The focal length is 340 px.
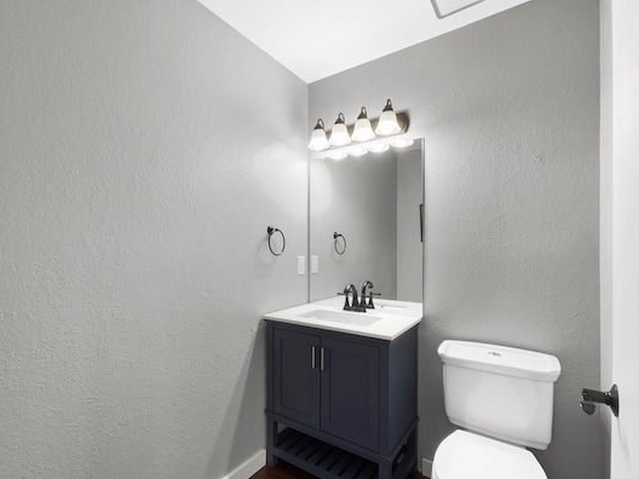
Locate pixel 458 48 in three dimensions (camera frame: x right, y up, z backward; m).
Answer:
(0.75, 1.04, -1.88)

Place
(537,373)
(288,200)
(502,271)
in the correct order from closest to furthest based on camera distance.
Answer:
(537,373)
(502,271)
(288,200)

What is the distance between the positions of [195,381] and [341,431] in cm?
77

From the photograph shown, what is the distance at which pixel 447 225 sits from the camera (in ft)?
6.27

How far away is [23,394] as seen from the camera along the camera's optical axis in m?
1.02

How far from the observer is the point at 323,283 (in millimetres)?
2377

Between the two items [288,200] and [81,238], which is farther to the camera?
[288,200]

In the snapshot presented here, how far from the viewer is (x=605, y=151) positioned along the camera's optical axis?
1.50 meters

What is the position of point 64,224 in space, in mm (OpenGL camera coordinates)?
(-892, 53, -1114)

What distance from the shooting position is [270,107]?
204 cm

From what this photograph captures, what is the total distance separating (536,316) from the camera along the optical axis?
1687 millimetres

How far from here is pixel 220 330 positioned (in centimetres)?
170

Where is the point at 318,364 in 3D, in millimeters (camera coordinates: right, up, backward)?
(-10, -652, -1782)

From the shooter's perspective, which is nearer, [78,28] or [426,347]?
[78,28]

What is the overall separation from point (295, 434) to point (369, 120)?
79.1 inches

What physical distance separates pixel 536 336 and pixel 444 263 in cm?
53

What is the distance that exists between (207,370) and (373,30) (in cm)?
200

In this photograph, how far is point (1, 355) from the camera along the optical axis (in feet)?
3.19

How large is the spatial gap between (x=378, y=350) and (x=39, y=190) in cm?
149

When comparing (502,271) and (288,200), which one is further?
(288,200)

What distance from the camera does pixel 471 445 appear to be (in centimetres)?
146

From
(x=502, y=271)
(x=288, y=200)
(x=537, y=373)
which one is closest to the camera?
(x=537, y=373)

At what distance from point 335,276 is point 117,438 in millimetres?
1497
